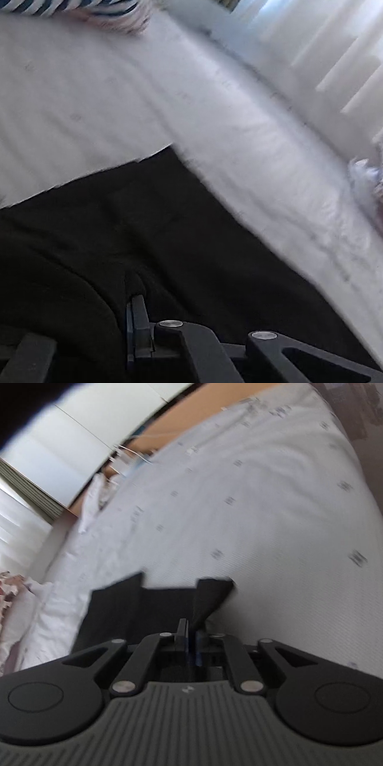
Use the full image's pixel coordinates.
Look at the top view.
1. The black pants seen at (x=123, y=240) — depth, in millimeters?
294
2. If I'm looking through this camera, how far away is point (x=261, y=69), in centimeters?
166.9
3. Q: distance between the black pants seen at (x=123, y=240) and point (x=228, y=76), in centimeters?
102.1
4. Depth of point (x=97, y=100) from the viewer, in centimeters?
47.5
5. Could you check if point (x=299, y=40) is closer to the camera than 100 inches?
yes
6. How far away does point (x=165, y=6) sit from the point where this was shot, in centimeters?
163.0
